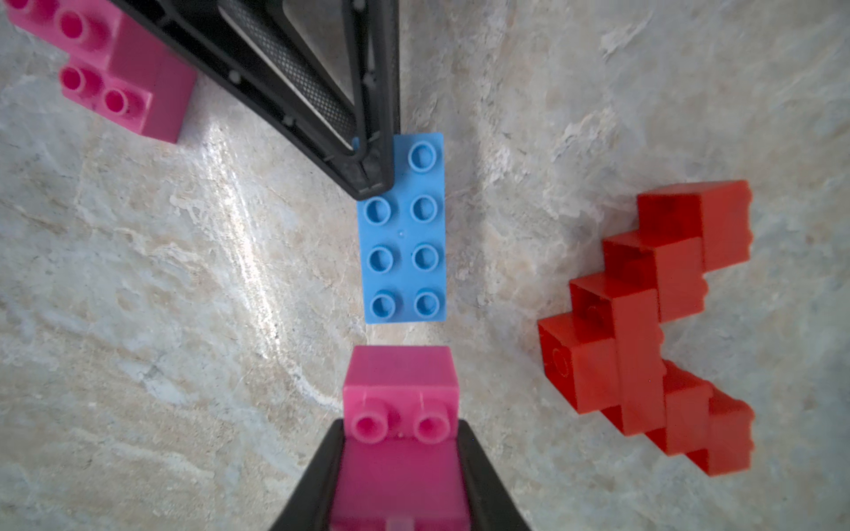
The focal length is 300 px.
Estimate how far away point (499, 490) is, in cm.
6.5
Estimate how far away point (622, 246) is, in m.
0.138
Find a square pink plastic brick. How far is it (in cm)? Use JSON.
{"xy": [401, 381], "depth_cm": 8.2}
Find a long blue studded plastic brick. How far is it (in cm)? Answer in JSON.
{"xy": [404, 230], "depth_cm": 10.7}
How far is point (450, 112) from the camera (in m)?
0.137
